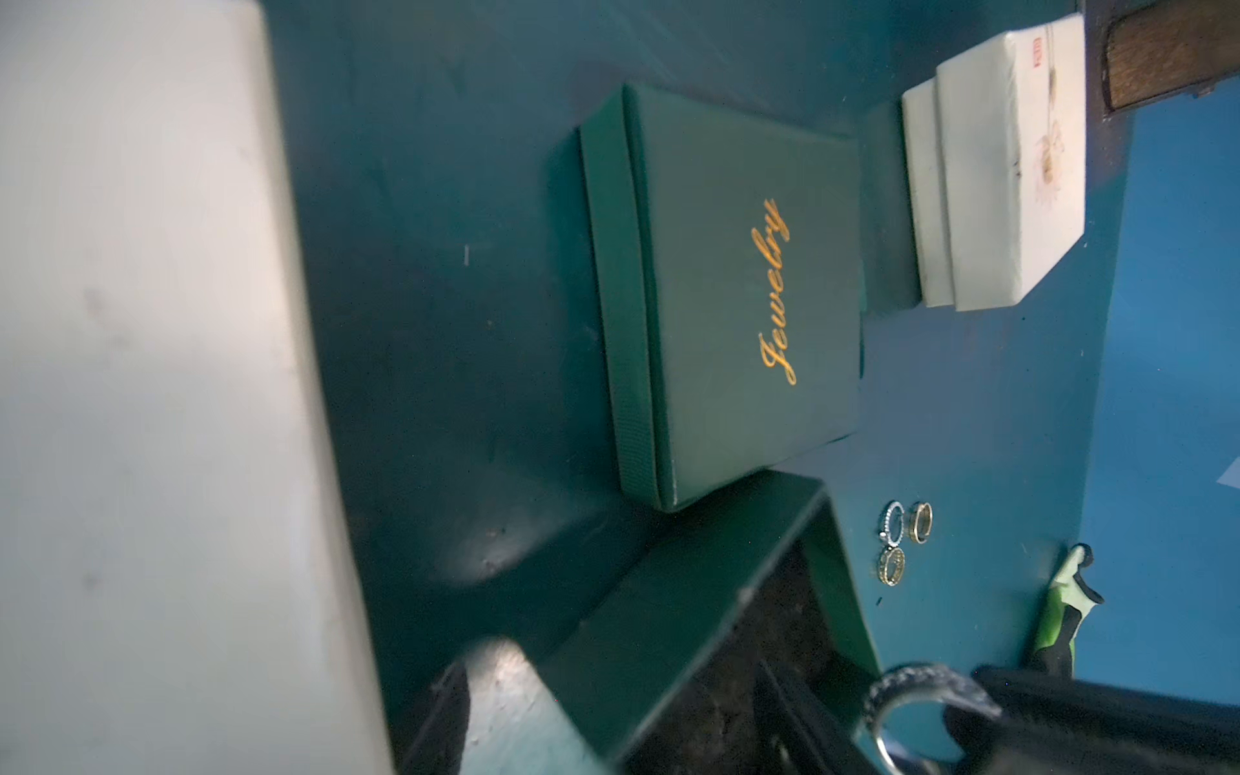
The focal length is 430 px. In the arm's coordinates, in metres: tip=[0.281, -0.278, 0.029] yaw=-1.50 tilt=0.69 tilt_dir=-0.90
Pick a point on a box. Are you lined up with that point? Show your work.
Box: pixel (721, 192)
Where the gripper would land if lowered straight down: (607, 646)
Offset right in the image ≈ 0.024 m
Offset up in the image ≈ 0.094 m
Image right, in the arm's axes = (cos(yaw), sin(yaw)) = (cos(-1.50), sin(-1.50)) = (0.071, -0.997)
Image up, in the arm's axes = (-sin(yaw), cos(yaw)) = (0.997, 0.071)
Move = offset right × image right + offset up × image up = 0.024 × (0.071, -0.997) + 0.094 × (0.997, 0.071) = (0.095, -0.017) m
Goal = tip + move = (0.281, -0.278) + (0.095, -0.017) = (0.376, -0.295) m
Length of the move = √(0.095² + (-0.017)²) = 0.097 m
Lined up (within 0.02 m)? 0.097 ≥ 0.02, so no
